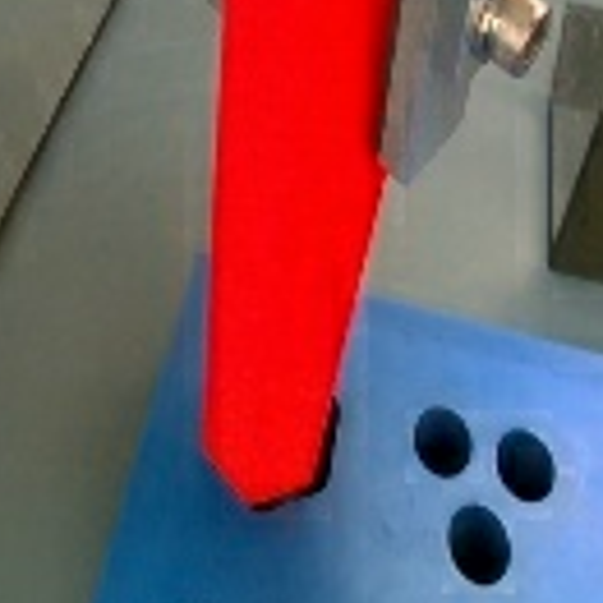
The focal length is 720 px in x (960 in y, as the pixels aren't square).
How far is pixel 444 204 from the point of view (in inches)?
13.70

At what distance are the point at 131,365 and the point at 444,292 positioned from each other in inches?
5.46

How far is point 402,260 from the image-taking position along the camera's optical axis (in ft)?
1.094

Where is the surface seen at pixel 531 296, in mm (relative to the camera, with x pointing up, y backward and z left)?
(2, -326, -103)

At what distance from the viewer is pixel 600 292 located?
32.8 centimetres

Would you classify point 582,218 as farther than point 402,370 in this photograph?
Yes

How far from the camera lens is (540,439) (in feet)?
0.793

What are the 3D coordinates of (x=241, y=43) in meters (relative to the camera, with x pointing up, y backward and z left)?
(0.036, -0.129, 0.011)

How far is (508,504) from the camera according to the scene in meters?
0.232

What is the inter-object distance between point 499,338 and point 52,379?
0.179 m

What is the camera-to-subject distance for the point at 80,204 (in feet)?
1.120

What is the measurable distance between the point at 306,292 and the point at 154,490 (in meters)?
0.098

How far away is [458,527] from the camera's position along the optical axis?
0.773 ft

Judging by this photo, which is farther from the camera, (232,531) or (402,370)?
(402,370)

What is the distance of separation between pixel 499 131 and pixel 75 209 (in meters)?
0.214

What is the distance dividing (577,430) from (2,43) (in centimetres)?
28.3

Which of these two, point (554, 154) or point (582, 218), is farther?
point (554, 154)

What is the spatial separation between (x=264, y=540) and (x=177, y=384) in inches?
1.99

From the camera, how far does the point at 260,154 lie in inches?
5.47

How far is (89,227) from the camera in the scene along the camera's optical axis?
13.22 inches

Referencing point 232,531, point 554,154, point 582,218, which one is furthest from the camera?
point 554,154

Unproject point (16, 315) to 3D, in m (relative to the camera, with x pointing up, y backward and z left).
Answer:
(-0.004, -0.314, 0.125)

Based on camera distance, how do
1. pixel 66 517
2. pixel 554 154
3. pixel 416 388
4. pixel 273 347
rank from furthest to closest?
pixel 554 154
pixel 66 517
pixel 416 388
pixel 273 347
